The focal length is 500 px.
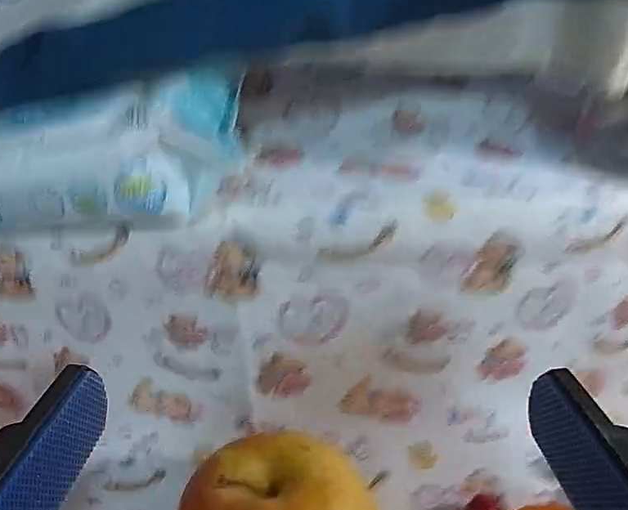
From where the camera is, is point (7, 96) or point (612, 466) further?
point (7, 96)

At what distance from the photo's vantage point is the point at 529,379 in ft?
0.96

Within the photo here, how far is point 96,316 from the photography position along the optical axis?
275 mm

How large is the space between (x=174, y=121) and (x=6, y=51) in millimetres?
108

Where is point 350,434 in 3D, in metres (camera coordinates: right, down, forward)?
(0.023, 0.112, 0.300)

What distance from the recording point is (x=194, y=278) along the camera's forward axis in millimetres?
261

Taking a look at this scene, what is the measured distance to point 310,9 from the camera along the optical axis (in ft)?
0.73

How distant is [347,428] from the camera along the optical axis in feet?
0.99

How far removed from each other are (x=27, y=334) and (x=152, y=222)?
130 mm

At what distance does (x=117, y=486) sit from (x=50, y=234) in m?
0.16

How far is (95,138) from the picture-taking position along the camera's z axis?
221 millimetres

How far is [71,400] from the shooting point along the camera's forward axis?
0.305 feet

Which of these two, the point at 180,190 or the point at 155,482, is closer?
the point at 180,190

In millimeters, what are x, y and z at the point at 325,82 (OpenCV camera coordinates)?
(8, -123, 343)

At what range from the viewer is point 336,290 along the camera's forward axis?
264mm

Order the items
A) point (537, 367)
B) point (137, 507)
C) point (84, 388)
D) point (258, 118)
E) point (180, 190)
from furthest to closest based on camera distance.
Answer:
point (258, 118) > point (537, 367) > point (137, 507) > point (180, 190) > point (84, 388)

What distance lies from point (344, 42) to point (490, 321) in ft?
0.57

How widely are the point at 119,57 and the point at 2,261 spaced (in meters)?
0.14

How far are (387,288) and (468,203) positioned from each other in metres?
0.06

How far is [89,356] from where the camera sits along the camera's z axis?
290 millimetres

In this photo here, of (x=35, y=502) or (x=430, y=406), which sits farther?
(x=430, y=406)

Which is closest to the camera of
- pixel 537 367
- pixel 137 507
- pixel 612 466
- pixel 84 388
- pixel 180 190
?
pixel 612 466

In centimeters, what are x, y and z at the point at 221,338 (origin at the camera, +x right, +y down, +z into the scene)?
(-5.3, 4.8, 27.9)
